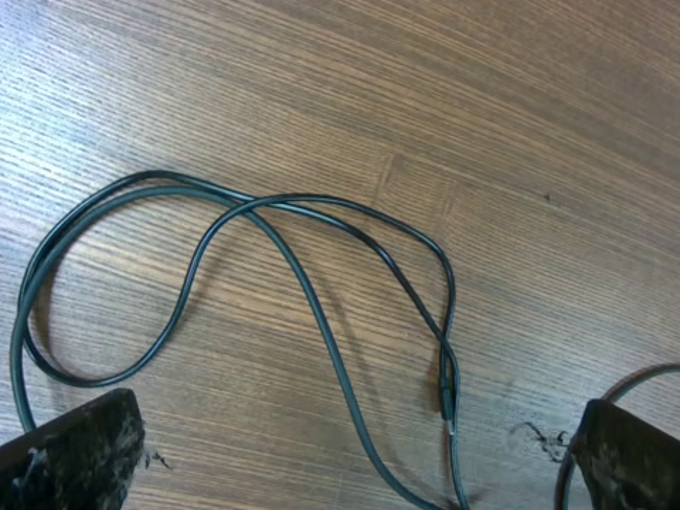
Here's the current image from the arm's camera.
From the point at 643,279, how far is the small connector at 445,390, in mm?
136
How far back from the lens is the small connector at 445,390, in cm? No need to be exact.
23
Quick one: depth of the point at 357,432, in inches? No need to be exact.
9
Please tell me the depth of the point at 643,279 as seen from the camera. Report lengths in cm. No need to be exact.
26
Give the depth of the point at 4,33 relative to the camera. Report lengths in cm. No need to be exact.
20
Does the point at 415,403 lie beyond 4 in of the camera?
yes
